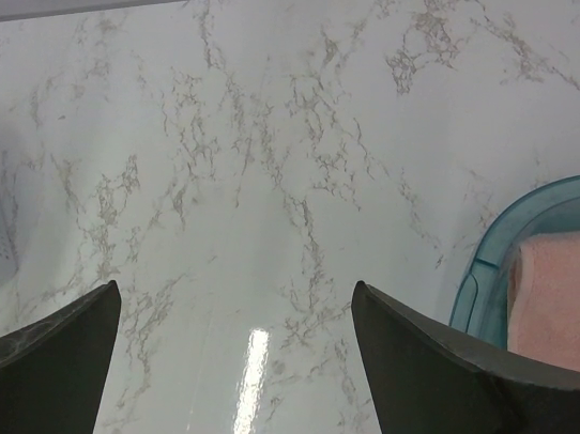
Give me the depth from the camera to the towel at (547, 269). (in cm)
27.4
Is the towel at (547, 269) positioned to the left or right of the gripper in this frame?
right
